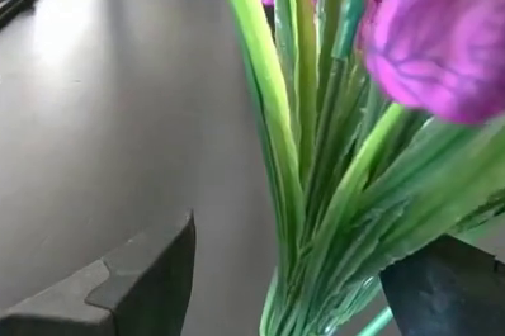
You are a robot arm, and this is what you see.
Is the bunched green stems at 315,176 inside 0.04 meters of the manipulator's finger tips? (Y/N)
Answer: Y
